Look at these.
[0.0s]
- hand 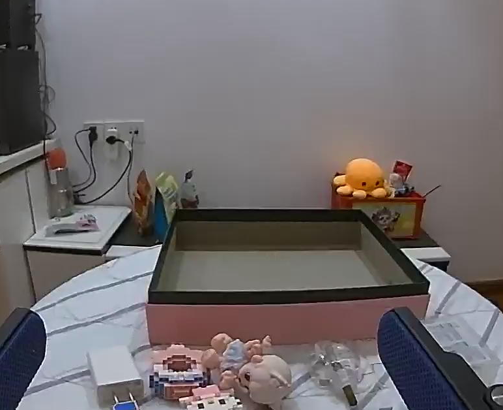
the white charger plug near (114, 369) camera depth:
0.3 metres
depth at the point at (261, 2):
1.4 metres
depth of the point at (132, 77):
1.4 metres
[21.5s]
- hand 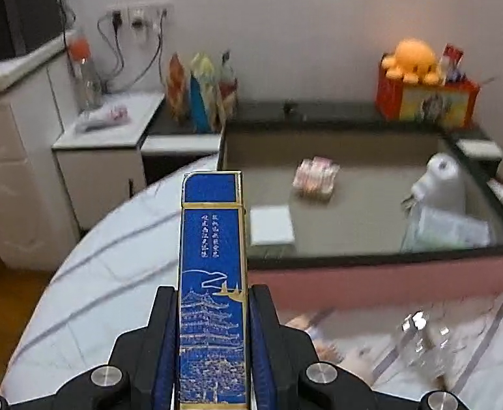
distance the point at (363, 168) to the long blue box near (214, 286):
0.4 metres
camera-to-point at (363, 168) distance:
0.5 metres
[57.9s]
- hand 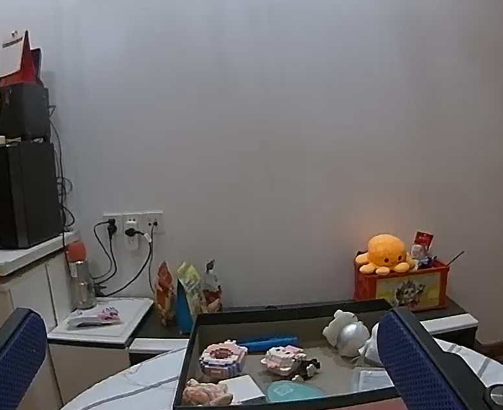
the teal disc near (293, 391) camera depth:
0.4 metres
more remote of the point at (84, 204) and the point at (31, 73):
the point at (84, 204)
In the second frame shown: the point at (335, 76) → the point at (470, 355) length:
1.3 metres
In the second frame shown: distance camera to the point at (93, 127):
1.2 metres
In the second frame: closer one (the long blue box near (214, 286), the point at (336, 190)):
the long blue box near (214, 286)
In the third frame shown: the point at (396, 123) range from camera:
1.5 metres
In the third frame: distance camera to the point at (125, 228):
1.5 metres
